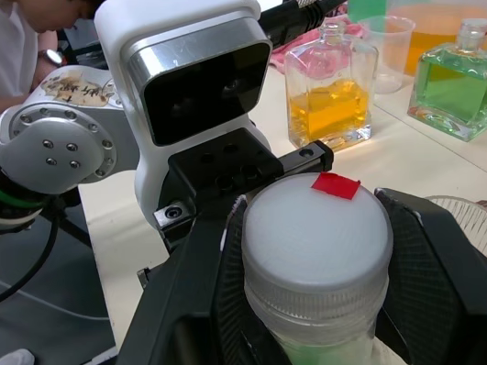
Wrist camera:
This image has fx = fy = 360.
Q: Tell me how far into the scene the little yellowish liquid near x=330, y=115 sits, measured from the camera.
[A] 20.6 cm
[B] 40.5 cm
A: B
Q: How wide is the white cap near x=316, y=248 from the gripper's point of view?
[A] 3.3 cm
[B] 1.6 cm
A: A
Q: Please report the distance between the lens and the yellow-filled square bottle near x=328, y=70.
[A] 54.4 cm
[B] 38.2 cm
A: B
